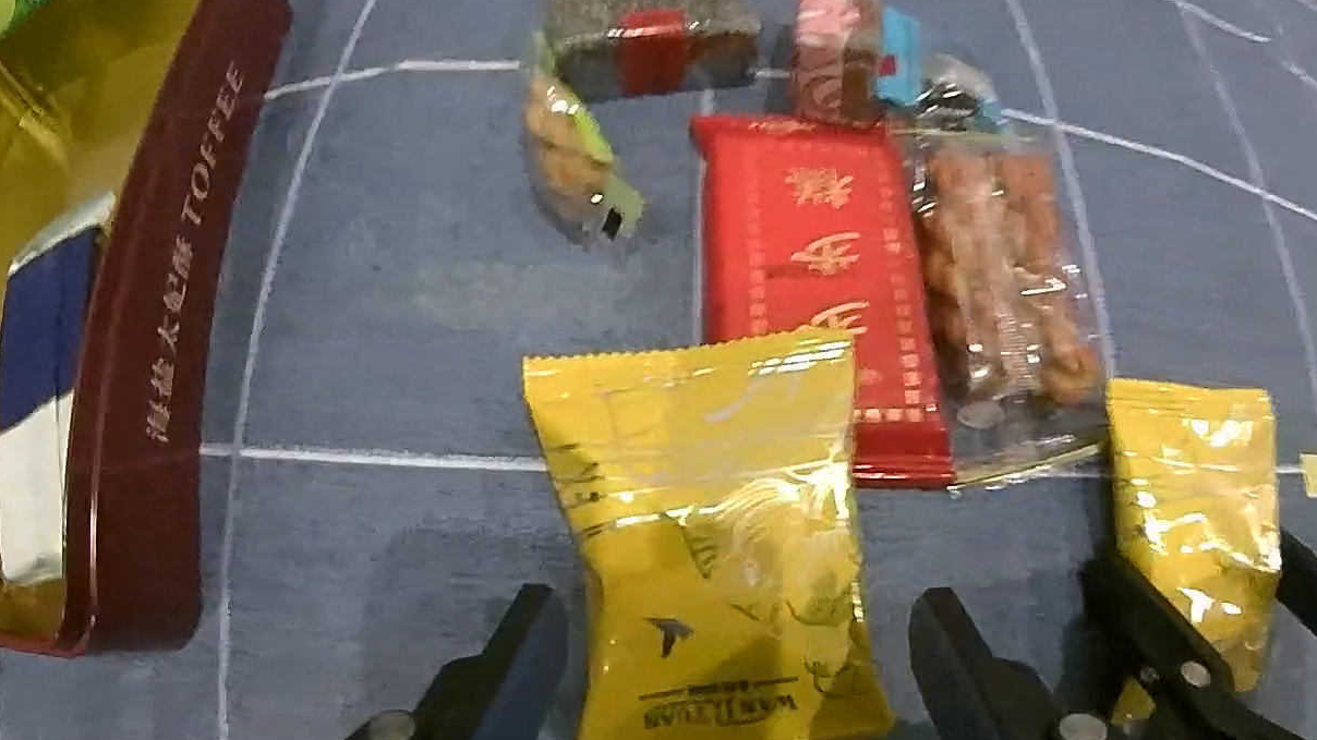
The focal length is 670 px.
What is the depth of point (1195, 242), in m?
0.208
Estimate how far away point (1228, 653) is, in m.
0.148
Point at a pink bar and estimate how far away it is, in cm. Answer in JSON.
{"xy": [836, 33], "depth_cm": 15.8}
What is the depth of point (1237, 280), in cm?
20.8
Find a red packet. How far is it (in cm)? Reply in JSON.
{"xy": [812, 273], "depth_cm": 16.5}
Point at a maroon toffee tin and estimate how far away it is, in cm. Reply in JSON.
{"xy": [193, 273], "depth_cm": 14.1}
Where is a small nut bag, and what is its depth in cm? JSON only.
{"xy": [562, 154], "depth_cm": 15.8}
